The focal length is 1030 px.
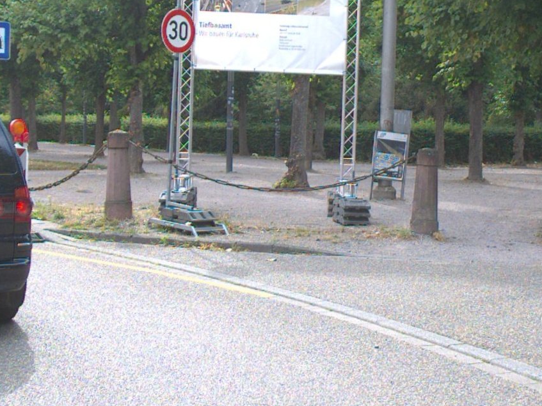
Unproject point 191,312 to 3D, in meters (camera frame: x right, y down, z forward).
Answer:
(-0.65, 0.86, 8.68)

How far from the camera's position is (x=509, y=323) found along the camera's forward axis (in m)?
8.10

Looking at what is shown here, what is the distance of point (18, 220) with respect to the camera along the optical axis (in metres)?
7.35

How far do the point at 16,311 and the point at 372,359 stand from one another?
105 inches

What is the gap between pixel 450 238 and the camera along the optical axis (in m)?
14.2

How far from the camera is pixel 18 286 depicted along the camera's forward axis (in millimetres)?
7304

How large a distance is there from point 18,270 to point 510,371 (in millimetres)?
3371

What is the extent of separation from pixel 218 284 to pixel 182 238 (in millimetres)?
3179

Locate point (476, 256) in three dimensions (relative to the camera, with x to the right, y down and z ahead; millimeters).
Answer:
(2537, 630, 12748)

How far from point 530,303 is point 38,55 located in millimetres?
20070

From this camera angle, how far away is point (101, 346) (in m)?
7.38

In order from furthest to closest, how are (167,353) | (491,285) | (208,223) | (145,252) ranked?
(208,223) > (145,252) > (491,285) > (167,353)

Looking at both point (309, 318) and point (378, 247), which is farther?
point (378, 247)

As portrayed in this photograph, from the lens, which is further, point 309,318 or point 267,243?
point 267,243

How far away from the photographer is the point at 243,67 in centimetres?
1573

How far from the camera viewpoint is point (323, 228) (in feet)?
47.4

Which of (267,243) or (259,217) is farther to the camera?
(259,217)

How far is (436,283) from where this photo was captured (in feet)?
33.3

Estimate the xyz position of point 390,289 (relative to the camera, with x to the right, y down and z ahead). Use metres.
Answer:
(1.13, 0.78, 9.74)

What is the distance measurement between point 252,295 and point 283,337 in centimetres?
188

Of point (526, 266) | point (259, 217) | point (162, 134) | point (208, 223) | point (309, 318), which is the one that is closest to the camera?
point (309, 318)

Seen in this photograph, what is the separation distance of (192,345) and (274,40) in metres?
8.96

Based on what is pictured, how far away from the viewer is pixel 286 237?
535 inches
